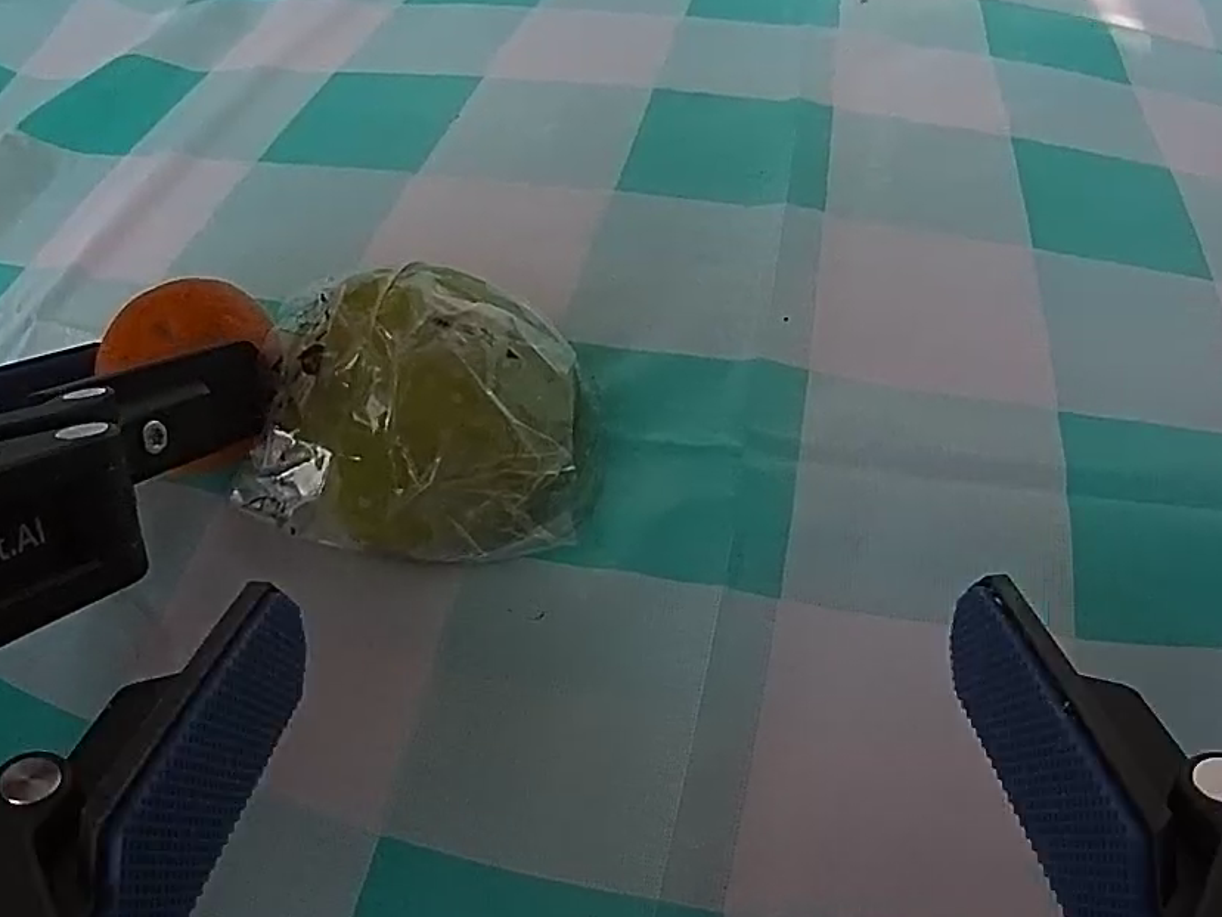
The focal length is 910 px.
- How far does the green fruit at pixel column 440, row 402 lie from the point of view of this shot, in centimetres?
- approximately 15.4 centimetres
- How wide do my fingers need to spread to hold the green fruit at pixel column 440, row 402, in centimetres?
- approximately 5.5 centimetres
